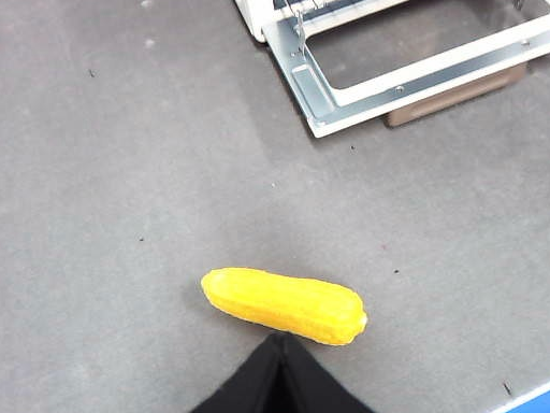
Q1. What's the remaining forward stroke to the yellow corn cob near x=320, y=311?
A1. About 0.206 m along the axis.

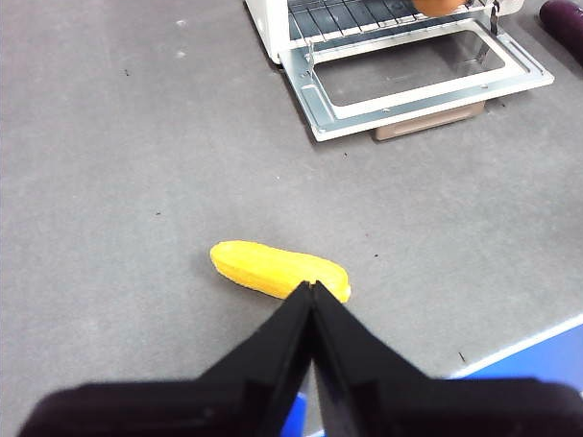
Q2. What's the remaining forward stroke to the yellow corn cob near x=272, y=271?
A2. About 0.230 m along the axis.

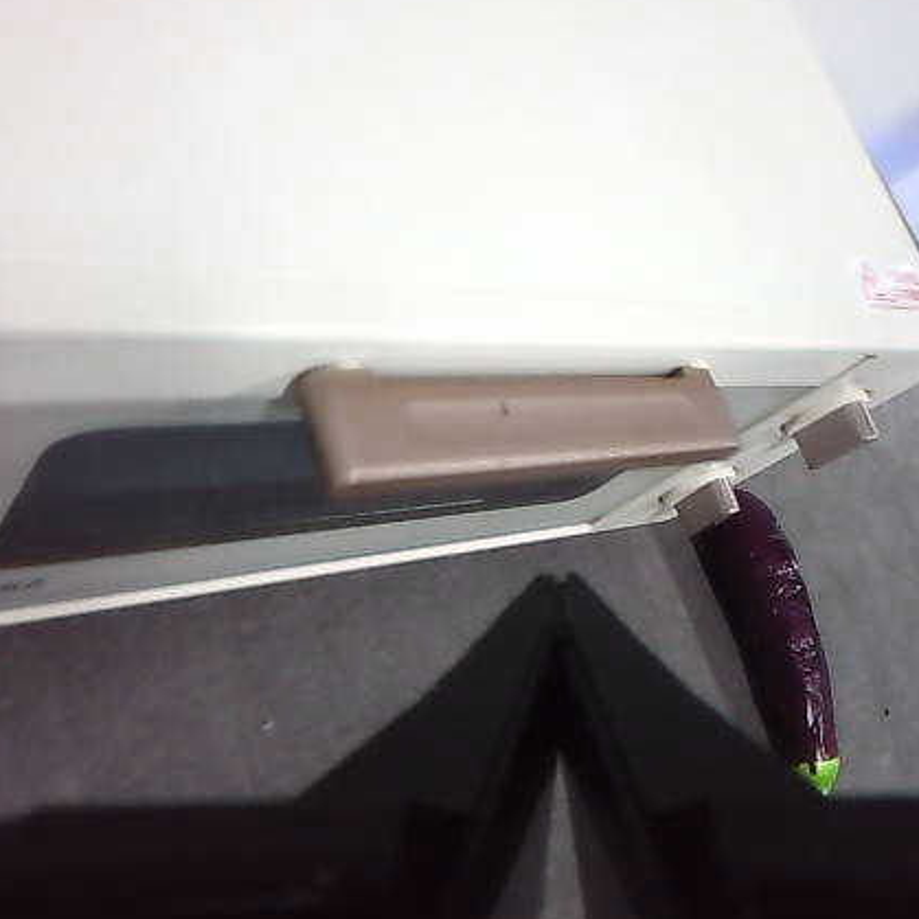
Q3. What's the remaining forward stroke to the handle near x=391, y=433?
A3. About 0.087 m along the axis.

